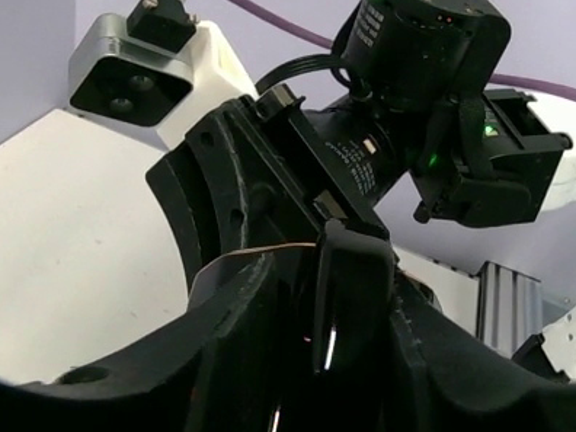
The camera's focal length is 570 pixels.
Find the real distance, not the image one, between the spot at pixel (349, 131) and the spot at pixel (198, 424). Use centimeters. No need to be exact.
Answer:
21 centimeters
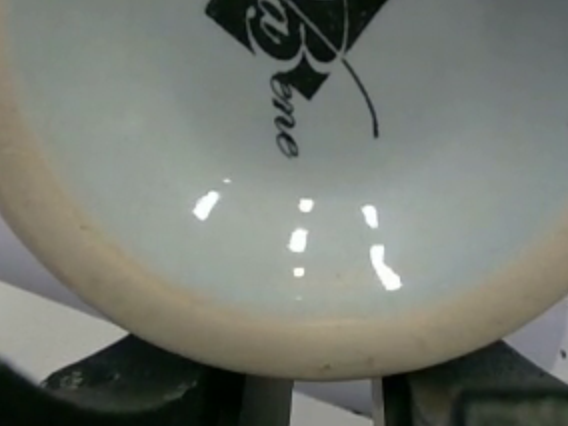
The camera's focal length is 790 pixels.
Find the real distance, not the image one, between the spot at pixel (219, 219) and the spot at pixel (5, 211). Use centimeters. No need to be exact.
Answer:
2 centimeters
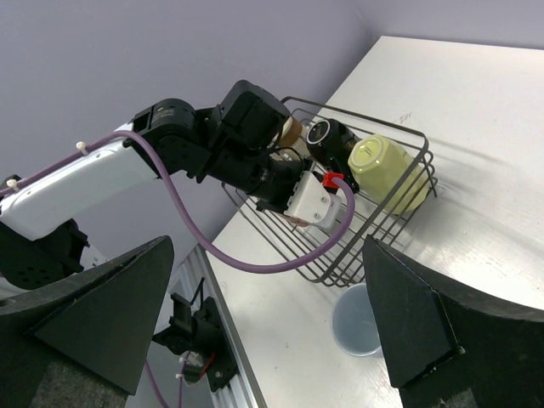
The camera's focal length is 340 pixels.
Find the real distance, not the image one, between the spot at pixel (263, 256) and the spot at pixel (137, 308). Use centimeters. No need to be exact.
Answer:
61 centimeters
